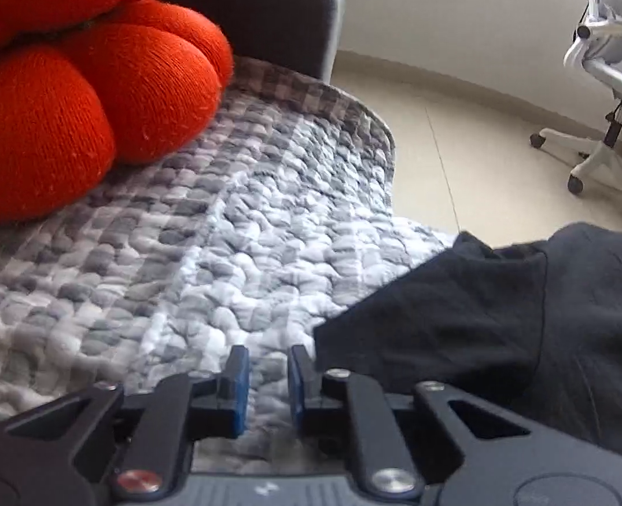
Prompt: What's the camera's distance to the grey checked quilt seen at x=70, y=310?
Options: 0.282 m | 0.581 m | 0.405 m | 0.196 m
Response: 0.196 m

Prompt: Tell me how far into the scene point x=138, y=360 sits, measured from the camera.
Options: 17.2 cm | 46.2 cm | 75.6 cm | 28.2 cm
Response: 17.2 cm

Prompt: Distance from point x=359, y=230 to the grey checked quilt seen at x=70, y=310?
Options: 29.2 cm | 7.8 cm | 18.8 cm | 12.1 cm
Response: 18.8 cm

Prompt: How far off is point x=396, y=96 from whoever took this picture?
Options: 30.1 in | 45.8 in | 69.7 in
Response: 69.7 in

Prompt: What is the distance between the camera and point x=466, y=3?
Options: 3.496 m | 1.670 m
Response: 1.670 m

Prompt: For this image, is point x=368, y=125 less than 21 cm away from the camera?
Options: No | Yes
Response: No

